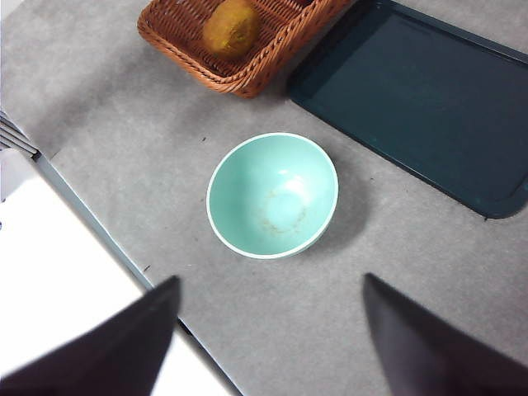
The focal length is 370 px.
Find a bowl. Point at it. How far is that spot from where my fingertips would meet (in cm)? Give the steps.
Where the fingertips would meet: pixel (273, 286), depth ≈ 12.3 cm
Bowl: pixel (272, 191), depth ≈ 38.4 cm
Ahead = object depth - fingertip depth = 38.4 - 12.3 = 26.1 cm
Right of the fingertips ≈ 0.1 cm
Down from the fingertips ≈ -3.5 cm
Distance = sqrt(ahead^2 + right^2 + down^2) = sqrt(26.1^2 + 0.1^2 + (-3.5)^2) = 26.3 cm
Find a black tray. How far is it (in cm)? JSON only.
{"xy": [424, 91], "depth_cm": 37.9}
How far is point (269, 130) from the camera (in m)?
0.417
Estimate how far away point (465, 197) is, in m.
0.328
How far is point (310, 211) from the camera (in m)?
0.364
